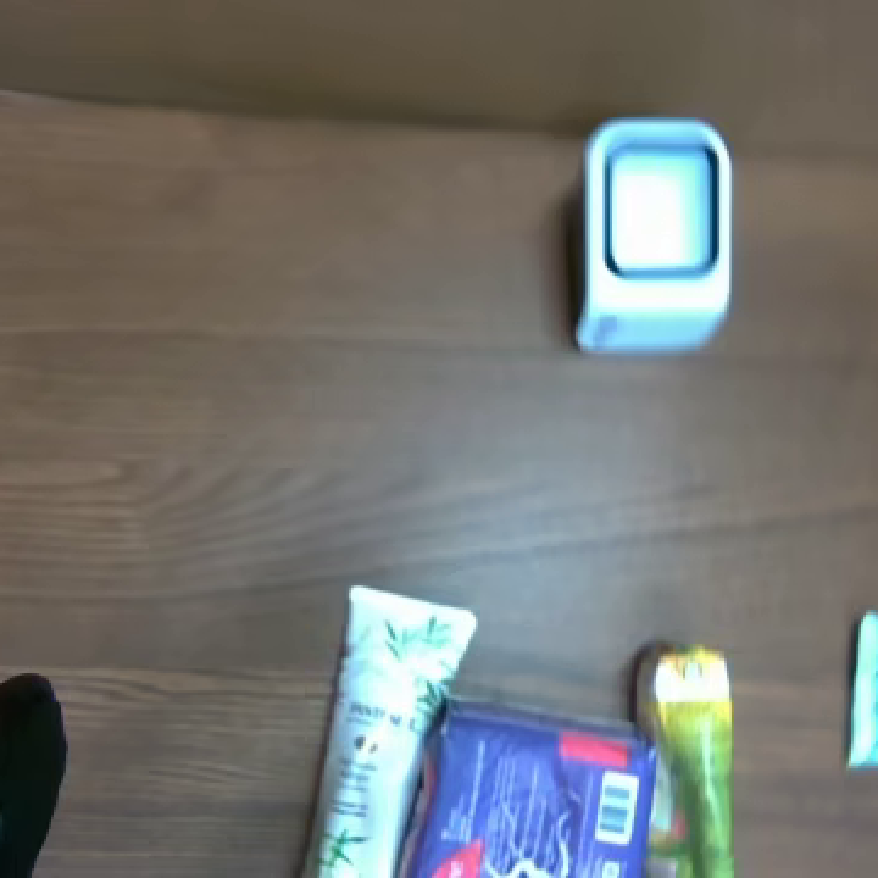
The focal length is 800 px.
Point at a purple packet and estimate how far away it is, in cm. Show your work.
Pixel: (535, 803)
Endpoints: (423, 787), (646, 815)
Apparent size = √((646 − 423)² + (815 − 787)²) = 225 px
Physical size ≈ 11.8 cm
Distance = focal length × physical size ÷ apparent size = 800 × 11.8 ÷ 225 = 42.0 cm
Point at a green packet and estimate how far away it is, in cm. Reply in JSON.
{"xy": [681, 684], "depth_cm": 43.1}
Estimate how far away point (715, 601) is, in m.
0.499
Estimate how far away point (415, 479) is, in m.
0.503
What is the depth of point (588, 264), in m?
0.480
